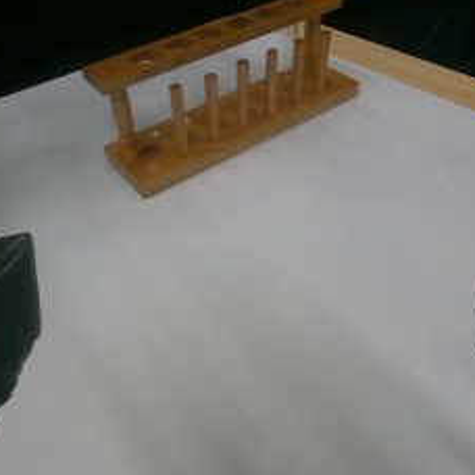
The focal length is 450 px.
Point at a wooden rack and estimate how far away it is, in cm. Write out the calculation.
Position in the image: (159, 155)
Edges: (205, 26), (248, 147)
Apparent size = √((248 - 205)² + (147 - 26)²) = 128 px
Real size ≈ 10.4 cm
Distance from the camera = focal length × real size / apparent size = 450 × 10.4 / 128 = 36.6 cm
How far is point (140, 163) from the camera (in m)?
0.36
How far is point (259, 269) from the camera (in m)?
0.29
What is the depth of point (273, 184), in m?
0.35
